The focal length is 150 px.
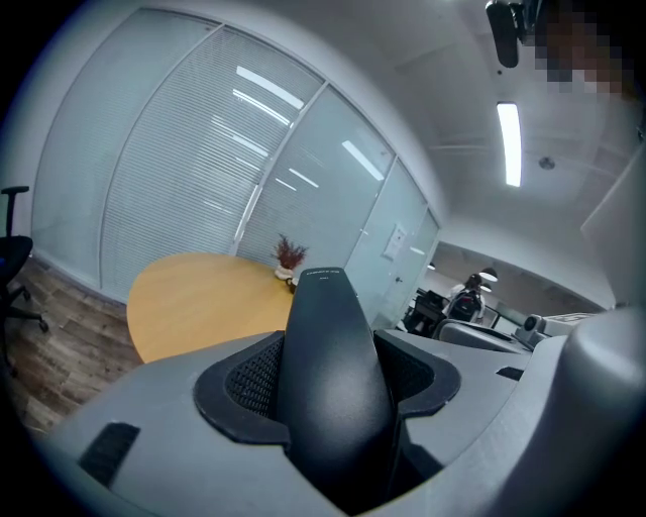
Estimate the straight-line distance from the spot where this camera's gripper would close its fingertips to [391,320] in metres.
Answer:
3.123

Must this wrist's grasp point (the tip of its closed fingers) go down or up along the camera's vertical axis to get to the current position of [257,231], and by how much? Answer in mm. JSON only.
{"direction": "up", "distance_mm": 248}

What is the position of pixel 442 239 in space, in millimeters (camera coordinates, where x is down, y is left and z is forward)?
(-360, -2297, 2558)

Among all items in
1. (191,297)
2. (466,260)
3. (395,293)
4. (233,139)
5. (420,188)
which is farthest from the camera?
(466,260)

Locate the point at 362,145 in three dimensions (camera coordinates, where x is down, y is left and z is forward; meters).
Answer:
(-1.069, -0.355, 1.239)

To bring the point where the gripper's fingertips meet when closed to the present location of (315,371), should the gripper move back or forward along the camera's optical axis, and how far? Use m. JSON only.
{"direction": "back", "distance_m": 0.038}

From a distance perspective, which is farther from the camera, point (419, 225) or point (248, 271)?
point (419, 225)

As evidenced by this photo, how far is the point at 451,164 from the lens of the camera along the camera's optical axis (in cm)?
209.8

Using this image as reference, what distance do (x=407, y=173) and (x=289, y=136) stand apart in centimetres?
150.2

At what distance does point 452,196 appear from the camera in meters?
2.500

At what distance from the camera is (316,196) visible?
119.6cm

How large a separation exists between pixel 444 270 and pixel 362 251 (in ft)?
17.496

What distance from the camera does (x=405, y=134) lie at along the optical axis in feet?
4.727

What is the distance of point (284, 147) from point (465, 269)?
246.40 inches

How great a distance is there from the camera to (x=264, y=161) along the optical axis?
0.919m

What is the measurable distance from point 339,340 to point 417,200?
242.4 cm

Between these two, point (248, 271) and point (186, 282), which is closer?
point (186, 282)

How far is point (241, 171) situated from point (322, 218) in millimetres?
724

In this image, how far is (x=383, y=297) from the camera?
7.297 feet

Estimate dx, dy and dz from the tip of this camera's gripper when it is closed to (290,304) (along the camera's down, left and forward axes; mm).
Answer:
(160, 170, 567)

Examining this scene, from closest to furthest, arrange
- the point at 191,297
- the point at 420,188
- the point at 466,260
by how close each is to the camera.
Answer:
the point at 191,297, the point at 420,188, the point at 466,260

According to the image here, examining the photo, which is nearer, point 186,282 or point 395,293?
point 186,282

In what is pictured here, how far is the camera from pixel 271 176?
97.5 cm

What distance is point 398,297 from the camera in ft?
8.251

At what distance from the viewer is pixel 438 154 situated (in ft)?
6.139

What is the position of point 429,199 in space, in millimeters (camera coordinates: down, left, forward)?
(-927, -1639, 2049)

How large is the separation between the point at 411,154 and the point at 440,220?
4.941 ft
